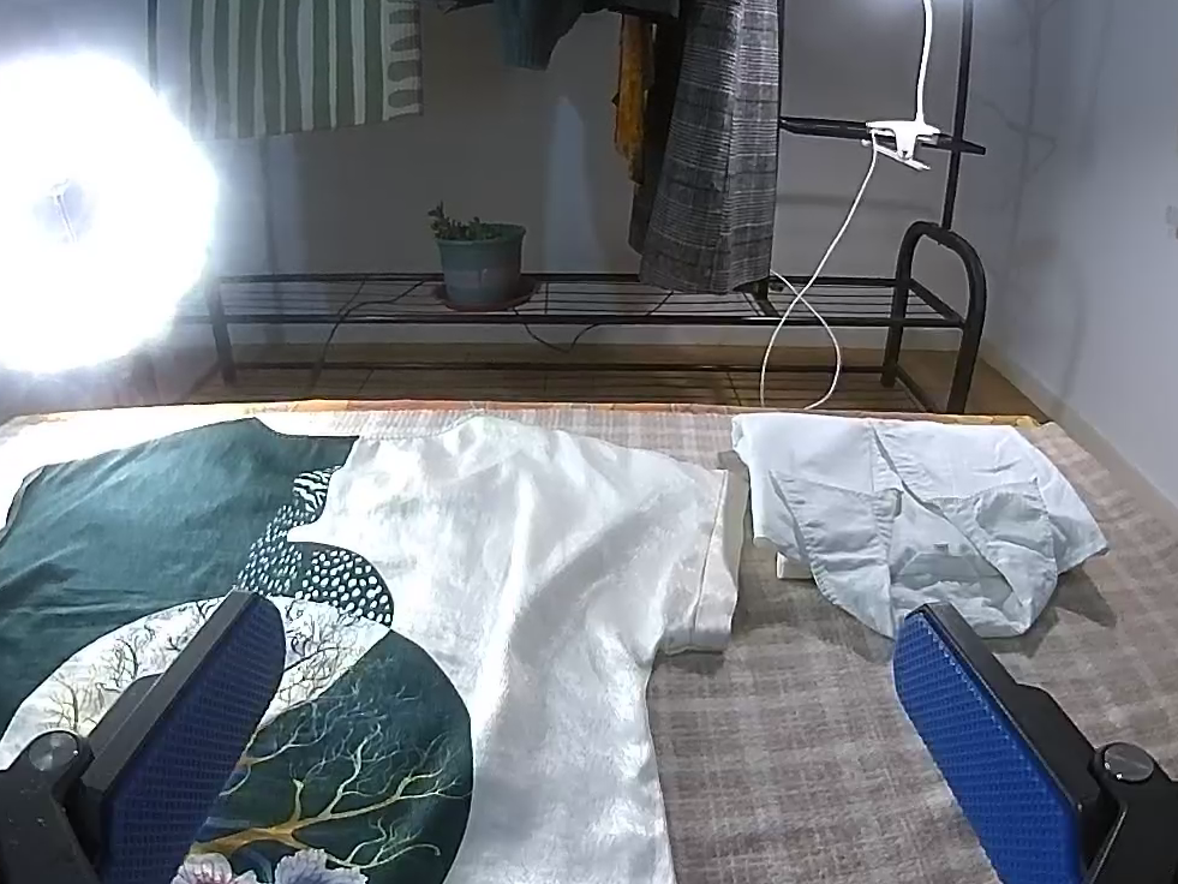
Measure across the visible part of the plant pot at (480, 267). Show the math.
Real size ≈ 13.2 cm
Opposite edges: (442, 274), (520, 263)
Apparent size = √((520 - 442)² + (274 - 263)²) = 79 px
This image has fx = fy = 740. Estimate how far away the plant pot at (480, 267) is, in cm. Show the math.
Distance = focal length × real size / apparent size = 740 × 13.2 / 79 = 123.6 cm
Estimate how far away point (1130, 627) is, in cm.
39.2
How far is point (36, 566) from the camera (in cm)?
43.1
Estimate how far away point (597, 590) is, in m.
0.454
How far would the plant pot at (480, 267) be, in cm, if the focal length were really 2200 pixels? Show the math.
Distance = focal length × real size / apparent size = 2200 × 13.2 / 79 = 367.6 cm
